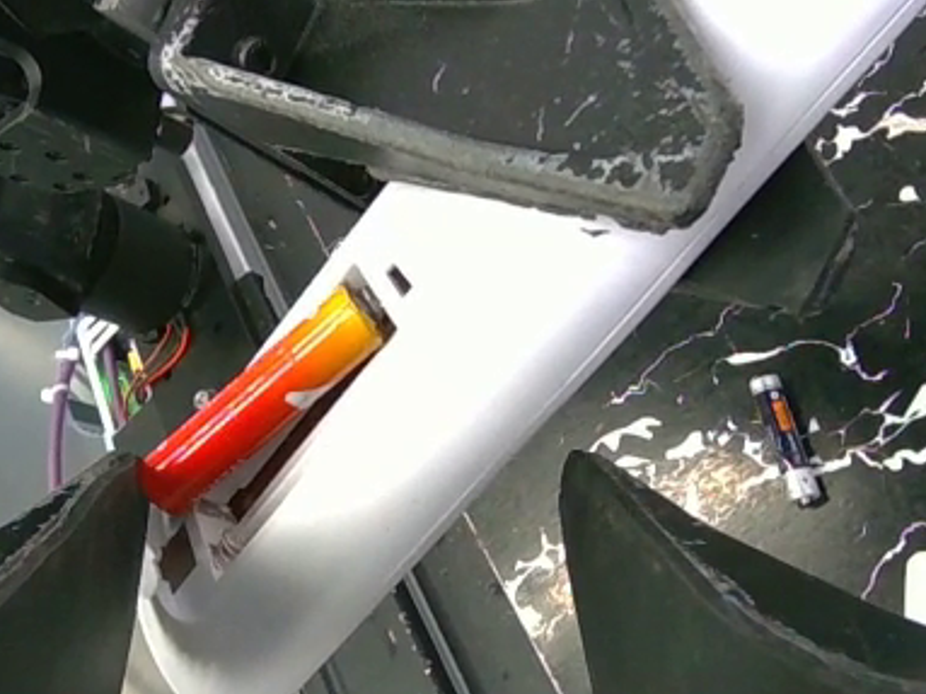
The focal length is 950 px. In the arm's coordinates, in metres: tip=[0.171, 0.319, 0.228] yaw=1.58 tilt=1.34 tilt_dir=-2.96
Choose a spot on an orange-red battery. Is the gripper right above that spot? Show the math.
Orange-red battery: pixel (342, 337)
Going straight down, the gripper lands at: (358, 476)
Gap right in the picture ≈ 0.014 m
Gap up in the picture ≈ 0.013 m
Picture right, in the arm's axes = (cos(yaw), sin(yaw)) = (cos(1.58), sin(1.58)) = (-0.009, 1.000)
Picture up, in the arm's axes = (-sin(yaw), cos(yaw)) = (-1.000, -0.009)
Move = gap right × picture right + gap up × picture up = 0.014 × (-0.009, 1.000) + 0.013 × (-1.000, -0.009) = (-0.013, 0.014) m
New position = tip + move = (0.171, 0.319) + (-0.013, 0.014) = (0.158, 0.333) m
Distance to move = √((-0.013)² + 0.014²) = 0.019 m
Lined up (within 0.02 m)? 0.019 < 0.02, so yes
